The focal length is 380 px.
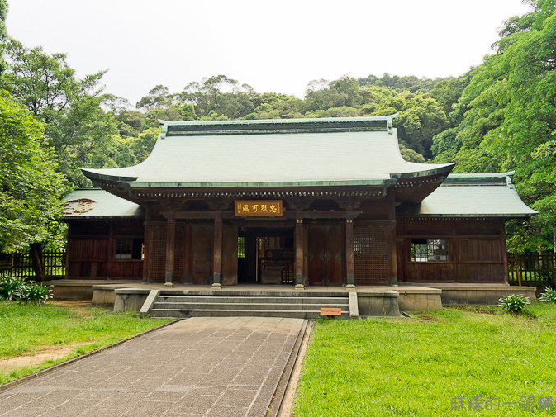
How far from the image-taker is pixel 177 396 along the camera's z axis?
4.36m

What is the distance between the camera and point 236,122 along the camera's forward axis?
17.1m

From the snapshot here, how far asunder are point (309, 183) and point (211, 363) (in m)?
6.52

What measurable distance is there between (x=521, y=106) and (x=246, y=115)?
48060 millimetres

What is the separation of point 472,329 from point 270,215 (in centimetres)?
648

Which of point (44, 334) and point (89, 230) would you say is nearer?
point (44, 334)

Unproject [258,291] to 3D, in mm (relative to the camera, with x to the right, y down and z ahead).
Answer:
(-589, 2483, 11229)

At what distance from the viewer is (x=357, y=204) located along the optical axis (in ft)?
39.4

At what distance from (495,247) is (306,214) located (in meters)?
7.81

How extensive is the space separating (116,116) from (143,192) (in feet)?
174

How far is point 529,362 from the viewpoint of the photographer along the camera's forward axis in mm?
5503

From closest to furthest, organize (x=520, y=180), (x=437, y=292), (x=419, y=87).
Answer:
(x=437, y=292), (x=520, y=180), (x=419, y=87)

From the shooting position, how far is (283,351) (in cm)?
644

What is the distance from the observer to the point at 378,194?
1149 centimetres

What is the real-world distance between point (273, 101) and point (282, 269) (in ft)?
179

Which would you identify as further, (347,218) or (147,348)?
(347,218)

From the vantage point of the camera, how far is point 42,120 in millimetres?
14554

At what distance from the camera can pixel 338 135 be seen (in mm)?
16459

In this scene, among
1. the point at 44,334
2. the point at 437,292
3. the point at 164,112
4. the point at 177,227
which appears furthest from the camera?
the point at 164,112

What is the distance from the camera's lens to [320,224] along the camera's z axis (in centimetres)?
1324

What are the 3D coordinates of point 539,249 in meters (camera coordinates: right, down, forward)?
(10.62, 1.67, 15.24)

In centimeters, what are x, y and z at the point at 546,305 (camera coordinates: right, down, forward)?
(822, 298, 1151)

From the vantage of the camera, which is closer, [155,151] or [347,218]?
[347,218]
